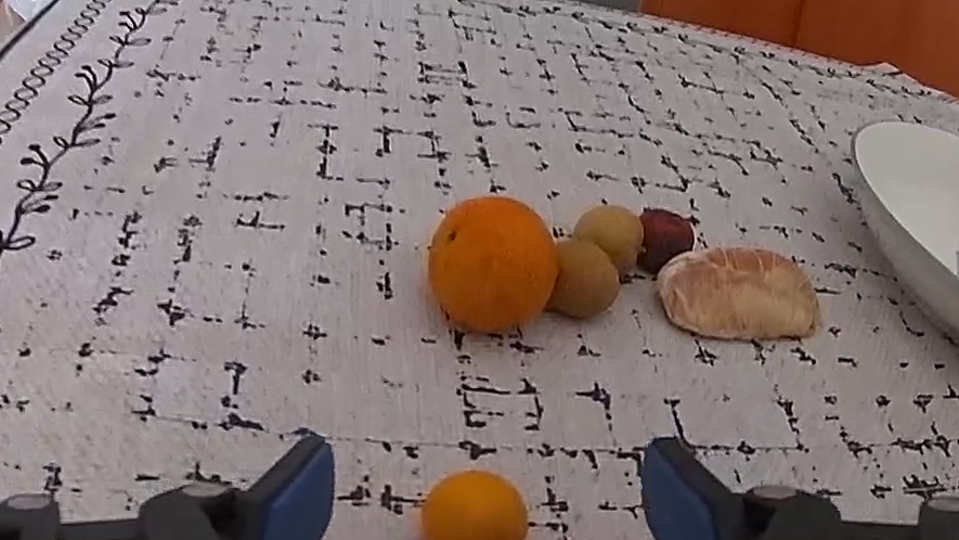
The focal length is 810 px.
Prompt: need width of the small orange fruit at pixel <491, 251>
No need to be exact.
Response: Approx. 0.04m

Prompt: Which is nearer to us in this shot, the small orange fruit at pixel <491, 251> or the white plate at pixel <924, 182>?
Response: The small orange fruit

